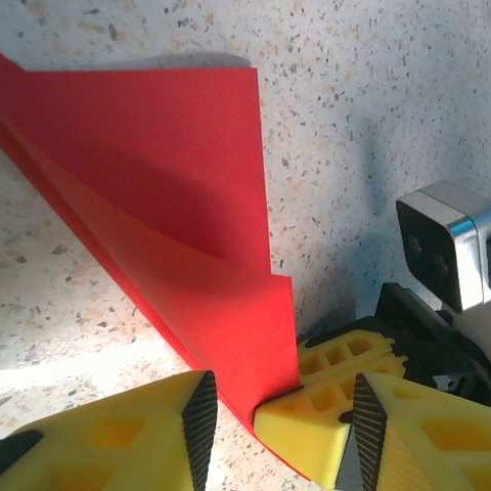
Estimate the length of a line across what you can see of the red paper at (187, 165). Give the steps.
Physical span ≈ 7.2 cm
Endpoints: (90, 249), (258, 105)
Span in pixels = sqrt((258 - 90)^2 + (249 - 105)^2) = 221 px
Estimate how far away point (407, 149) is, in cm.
22.7
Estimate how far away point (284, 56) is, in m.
0.15
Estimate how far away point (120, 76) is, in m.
0.10
